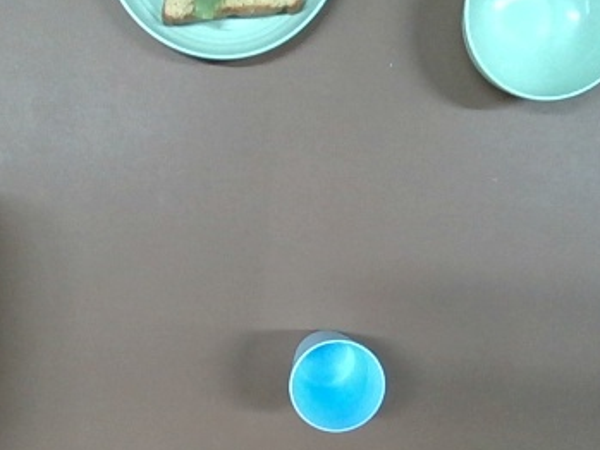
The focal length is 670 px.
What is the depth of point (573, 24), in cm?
54.7
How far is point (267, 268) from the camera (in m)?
0.605
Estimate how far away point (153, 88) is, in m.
0.579
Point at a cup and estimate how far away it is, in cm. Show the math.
Location: (339, 380)
Opposite edges: (289, 382), (384, 382)
Size in the image = 384 - 289 = 95 px
Physical size ≈ 8.5 cm
Depth = focal length · physical size / size in the image = 670 · 8.5 / 95 = 59.9 cm
